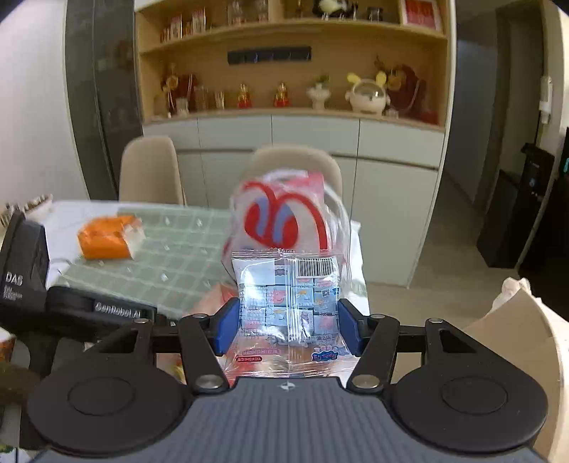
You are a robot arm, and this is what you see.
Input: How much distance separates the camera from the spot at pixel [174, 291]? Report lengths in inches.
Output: Approximately 18.2in
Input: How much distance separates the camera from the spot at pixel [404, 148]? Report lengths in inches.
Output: Approximately 43.9in
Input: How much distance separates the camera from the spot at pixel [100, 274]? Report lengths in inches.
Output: Approximately 19.3in
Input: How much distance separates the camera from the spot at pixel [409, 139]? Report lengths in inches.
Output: Approximately 42.8in
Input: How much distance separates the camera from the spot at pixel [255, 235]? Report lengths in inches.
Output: Approximately 14.8in
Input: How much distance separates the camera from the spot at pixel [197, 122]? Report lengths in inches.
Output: Approximately 50.4in
